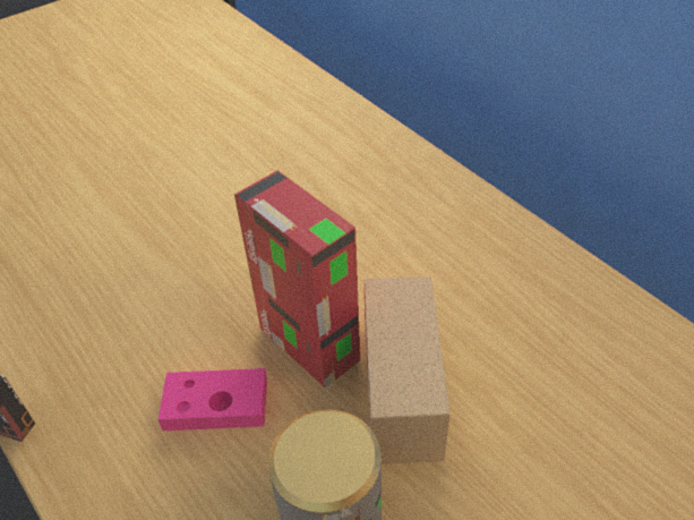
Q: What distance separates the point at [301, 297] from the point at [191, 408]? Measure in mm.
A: 138
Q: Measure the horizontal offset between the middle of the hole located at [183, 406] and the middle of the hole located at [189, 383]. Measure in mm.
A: 23
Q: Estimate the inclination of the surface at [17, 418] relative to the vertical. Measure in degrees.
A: 0
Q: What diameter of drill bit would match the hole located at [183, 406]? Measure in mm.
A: 11
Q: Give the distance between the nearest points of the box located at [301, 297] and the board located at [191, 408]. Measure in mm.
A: 31
